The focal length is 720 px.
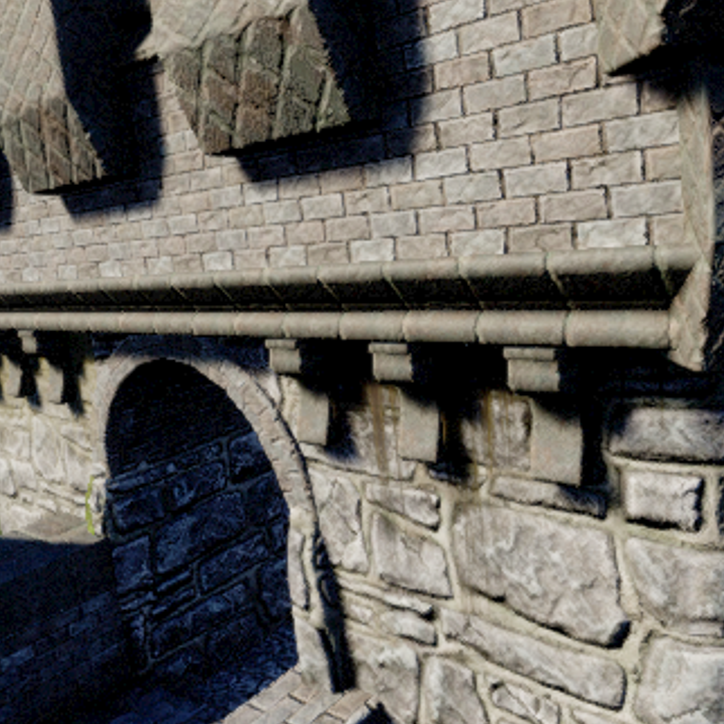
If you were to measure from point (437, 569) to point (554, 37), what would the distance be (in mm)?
3564

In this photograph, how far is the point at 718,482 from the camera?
3.76 meters

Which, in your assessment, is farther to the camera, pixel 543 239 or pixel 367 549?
pixel 367 549

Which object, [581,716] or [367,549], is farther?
[367,549]

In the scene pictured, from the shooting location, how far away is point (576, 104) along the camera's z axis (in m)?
3.25

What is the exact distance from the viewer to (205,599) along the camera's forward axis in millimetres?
8979

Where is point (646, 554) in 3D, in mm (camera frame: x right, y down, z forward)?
(1613, 1073, 4059)

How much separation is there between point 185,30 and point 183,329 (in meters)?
2.40

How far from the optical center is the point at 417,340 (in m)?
4.32

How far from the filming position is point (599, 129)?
10.5 feet

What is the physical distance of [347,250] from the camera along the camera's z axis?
4423 mm

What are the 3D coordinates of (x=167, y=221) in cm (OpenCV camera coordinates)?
(-149, -110, 560)

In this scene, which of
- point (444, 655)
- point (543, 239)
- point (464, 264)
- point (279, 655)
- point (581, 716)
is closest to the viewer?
point (543, 239)

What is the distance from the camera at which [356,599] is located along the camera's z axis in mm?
5795

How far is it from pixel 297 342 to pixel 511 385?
1723 millimetres

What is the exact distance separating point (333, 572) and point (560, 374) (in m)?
2.92

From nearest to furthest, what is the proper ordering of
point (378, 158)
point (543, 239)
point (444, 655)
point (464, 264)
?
point (543, 239) < point (464, 264) < point (378, 158) < point (444, 655)

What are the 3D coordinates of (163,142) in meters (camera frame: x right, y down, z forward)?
(-1.49, -1.67, 5.43)

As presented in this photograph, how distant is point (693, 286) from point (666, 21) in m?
1.12

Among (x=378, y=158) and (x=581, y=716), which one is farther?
(x=581, y=716)

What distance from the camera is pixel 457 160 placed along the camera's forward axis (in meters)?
3.76

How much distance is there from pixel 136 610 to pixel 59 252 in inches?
158

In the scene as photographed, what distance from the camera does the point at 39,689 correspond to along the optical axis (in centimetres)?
761
